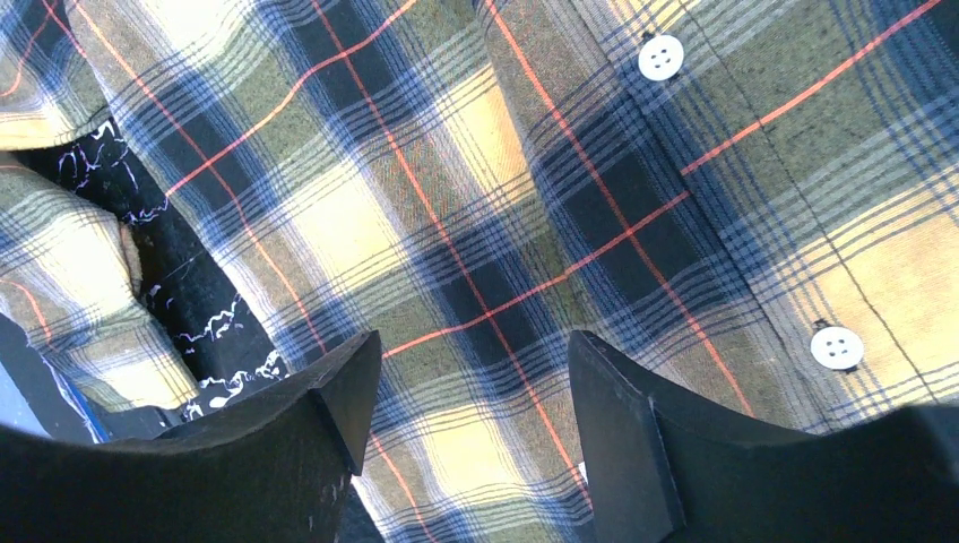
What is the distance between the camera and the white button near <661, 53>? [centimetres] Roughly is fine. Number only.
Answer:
14
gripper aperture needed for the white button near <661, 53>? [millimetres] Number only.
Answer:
12
